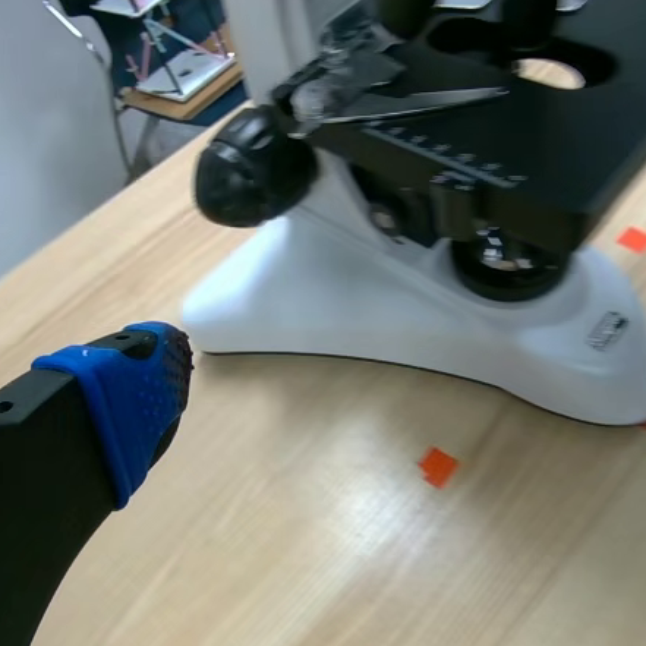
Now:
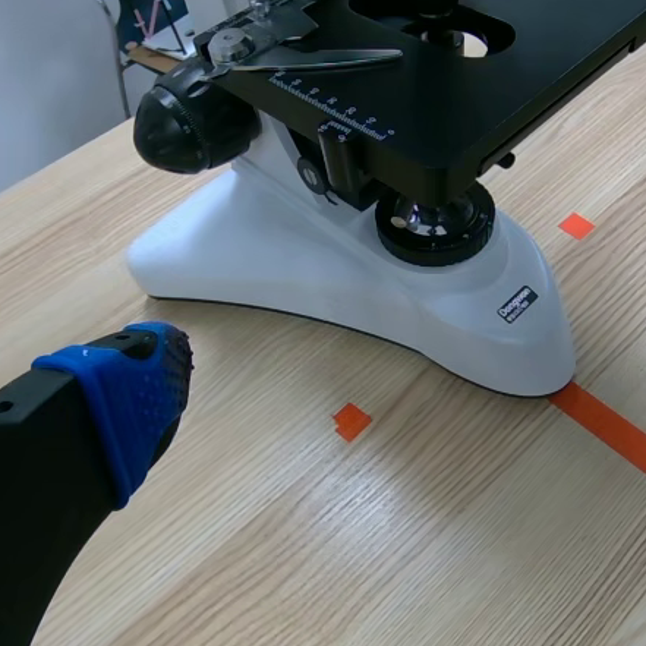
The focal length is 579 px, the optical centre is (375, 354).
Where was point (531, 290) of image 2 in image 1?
[620, 317]
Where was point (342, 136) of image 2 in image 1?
[463, 186]
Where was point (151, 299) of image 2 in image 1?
[206, 355]
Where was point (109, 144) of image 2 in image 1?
[136, 196]
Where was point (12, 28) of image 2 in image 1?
[6, 85]
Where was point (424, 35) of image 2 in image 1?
[513, 68]
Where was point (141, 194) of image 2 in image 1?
[176, 244]
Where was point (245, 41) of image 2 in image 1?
[333, 93]
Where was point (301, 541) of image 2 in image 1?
[406, 601]
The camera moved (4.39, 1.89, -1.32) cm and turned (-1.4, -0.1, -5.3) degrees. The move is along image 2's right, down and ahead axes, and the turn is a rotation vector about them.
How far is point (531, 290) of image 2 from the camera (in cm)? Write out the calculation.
In image 1: (620, 317)
Lens distortion: small
Without the rotation = (620, 317) rotated by (1.4, 0.1, 5.3) degrees = (625, 326)
Shift in x = 625 − 531 = 94 px
Pixels from centre = 625 − 375 = 250 px
Depth = (focal length × move right − pixels from centre × move ahead) / shift = (579 × 4.39 − 250 × (-1.32)) / 94 = (2541.81 − (-330)) / 94 = 2871.81 / 94 = 30.6 cm
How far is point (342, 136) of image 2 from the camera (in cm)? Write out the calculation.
In image 1: (463, 186)
Lens distortion: small
Without the rotation = (463, 186) rotated by (1.4, 0.1, 5.3) degrees = (481, 180)
Shift in x = 481 − 342 = 139 px
Pixels from centre = 481 − 375 = 106 px
Depth = (focal length × move right − pixels from centre × move ahead) / shift = (579 × 4.39 − 106 × (-1.32)) / 139 = (2541.81 − (-139.92)) / 139 = 2681.73 / 139 = 19.3 cm
